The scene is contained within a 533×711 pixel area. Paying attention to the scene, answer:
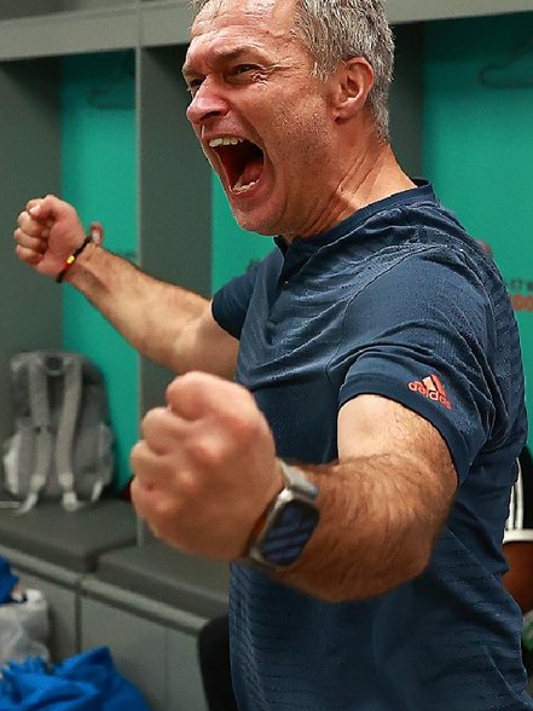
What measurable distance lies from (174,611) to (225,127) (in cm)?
237

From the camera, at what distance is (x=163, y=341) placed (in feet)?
6.99

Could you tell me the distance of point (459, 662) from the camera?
1488 millimetres

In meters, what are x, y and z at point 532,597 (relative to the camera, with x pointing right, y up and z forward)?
(0.60, -0.55, 3.12)

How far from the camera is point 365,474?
1137 mm

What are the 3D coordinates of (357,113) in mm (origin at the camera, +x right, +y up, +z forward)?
(106, 285, 1625)

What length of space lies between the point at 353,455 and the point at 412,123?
2.65 m

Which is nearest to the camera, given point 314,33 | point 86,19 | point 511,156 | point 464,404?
point 464,404

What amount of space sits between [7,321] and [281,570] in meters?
3.85

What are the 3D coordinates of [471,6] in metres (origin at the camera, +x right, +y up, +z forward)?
(0.47, 0.79, 3.15)

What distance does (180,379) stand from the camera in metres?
1.00

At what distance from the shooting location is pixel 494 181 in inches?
142

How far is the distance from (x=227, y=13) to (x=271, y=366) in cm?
42

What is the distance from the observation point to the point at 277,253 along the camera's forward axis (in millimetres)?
1763

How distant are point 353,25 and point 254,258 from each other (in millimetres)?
2649

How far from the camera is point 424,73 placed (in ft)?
12.3

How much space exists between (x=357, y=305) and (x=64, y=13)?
318 cm

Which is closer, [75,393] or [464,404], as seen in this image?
[464,404]

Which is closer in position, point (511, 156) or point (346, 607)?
point (346, 607)

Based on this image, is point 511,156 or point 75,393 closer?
point 511,156

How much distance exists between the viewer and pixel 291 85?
1578 mm

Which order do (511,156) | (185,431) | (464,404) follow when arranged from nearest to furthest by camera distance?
(185,431), (464,404), (511,156)

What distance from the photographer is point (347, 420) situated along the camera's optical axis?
1.24 meters
